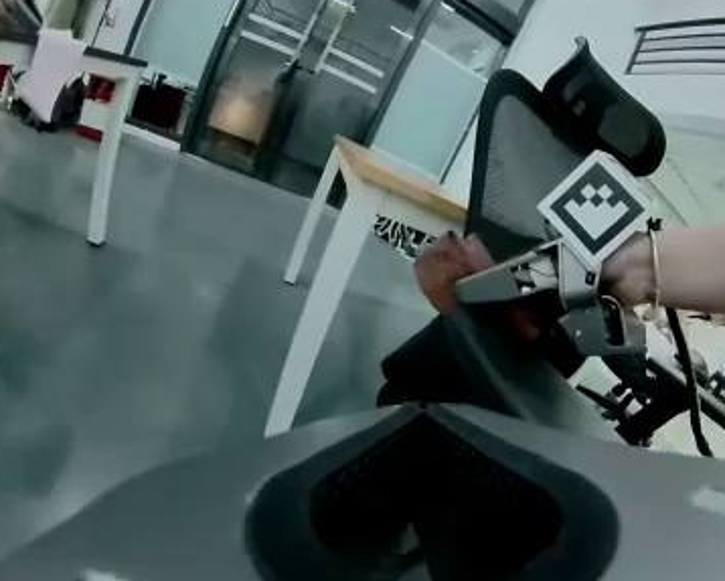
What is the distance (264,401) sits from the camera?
900 millimetres

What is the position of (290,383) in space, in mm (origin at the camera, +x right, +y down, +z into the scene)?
(-159, 203, 671)

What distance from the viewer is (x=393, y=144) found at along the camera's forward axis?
112.39 inches

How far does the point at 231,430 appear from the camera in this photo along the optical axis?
2.565 ft

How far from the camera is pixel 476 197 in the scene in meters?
0.420

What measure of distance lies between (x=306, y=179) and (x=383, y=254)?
3.816 ft

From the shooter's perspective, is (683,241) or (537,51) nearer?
(683,241)

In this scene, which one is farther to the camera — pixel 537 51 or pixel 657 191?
pixel 657 191

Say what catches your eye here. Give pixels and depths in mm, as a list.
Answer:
- cloth (440,268): 306 mm
- chair (543,150): 431 mm

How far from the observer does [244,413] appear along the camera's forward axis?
0.838 meters

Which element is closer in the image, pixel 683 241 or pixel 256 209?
pixel 683 241

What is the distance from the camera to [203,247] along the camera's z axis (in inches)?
58.03

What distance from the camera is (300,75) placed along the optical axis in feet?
8.012

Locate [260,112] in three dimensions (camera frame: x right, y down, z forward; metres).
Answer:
(-1.007, -1.624, 2.580)

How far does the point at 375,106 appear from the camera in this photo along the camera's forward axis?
2634 mm

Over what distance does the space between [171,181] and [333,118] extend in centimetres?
153.5

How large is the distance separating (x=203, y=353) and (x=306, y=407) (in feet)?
1.213

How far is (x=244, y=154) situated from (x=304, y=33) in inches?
49.84
